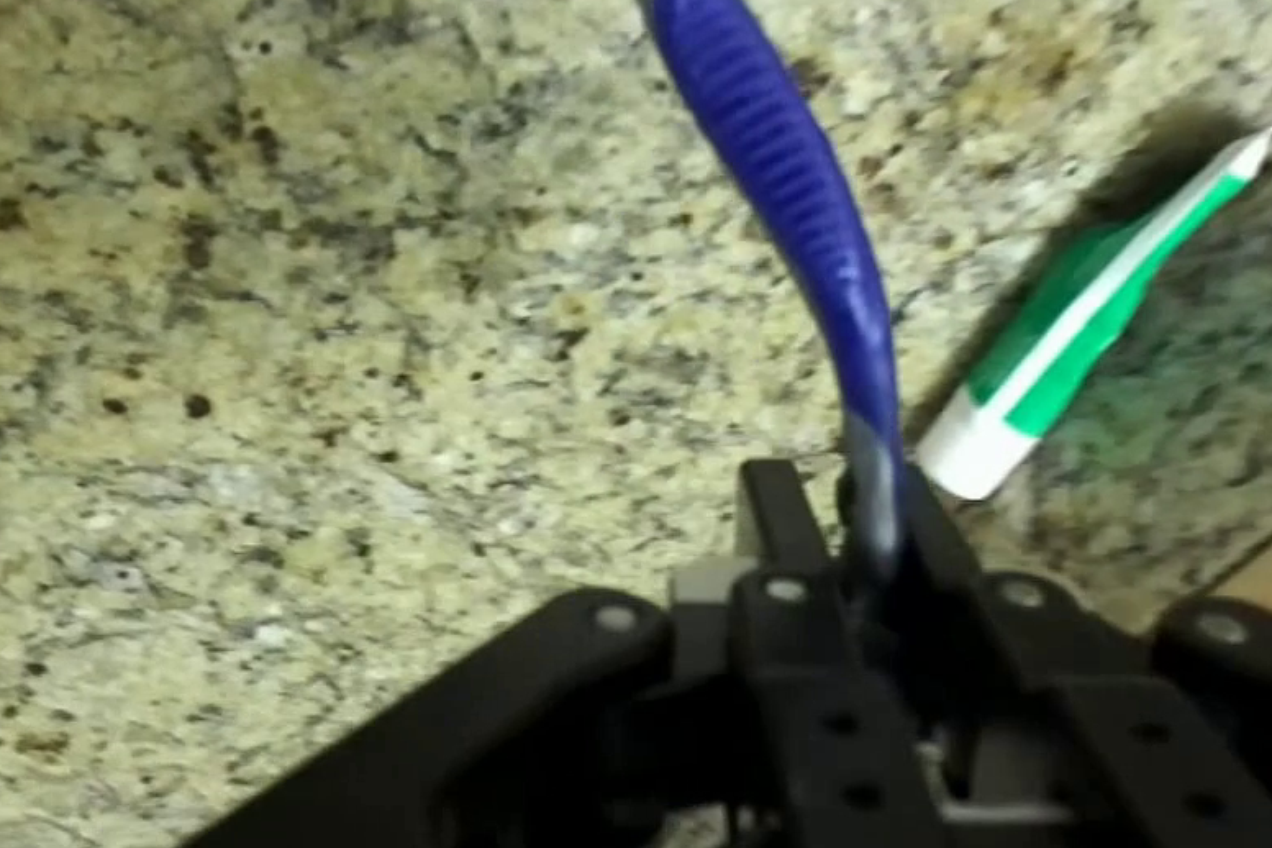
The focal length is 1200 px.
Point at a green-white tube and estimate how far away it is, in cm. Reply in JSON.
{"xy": [1063, 333], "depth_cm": 29.2}
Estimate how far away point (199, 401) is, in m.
0.267
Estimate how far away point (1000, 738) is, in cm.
11.8
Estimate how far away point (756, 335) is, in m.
0.295
